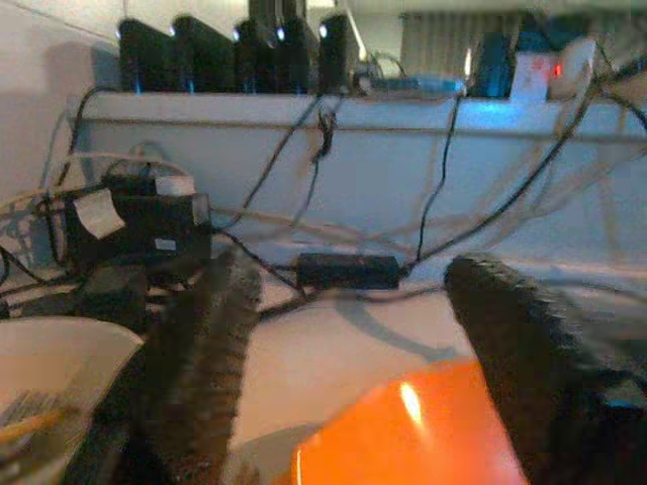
measured depth of the spot at 294,307: 46.0 centimetres
the spot at 108,309 depth (from camera): 32.9 centimetres
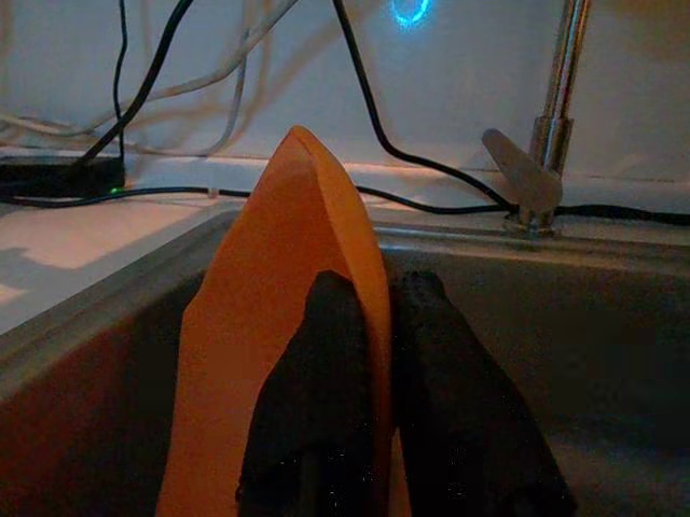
measured depth of the spot at 624,200: 37.8 centimetres
the spot at 619,195 depth (from camera): 37.8 centimetres
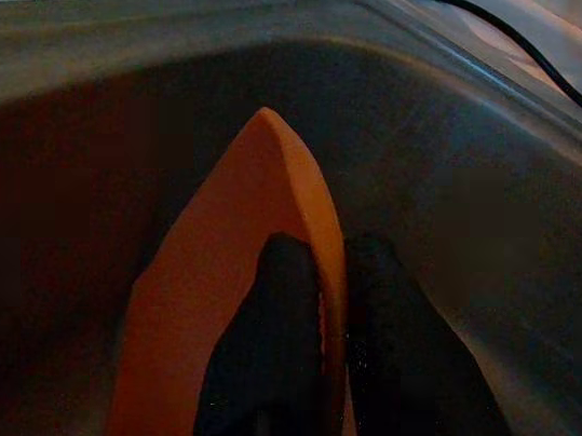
measured depth of the spot at 545,162: 25.9 centimetres
the spot at 344,128 depth (from camera): 27.5 centimetres
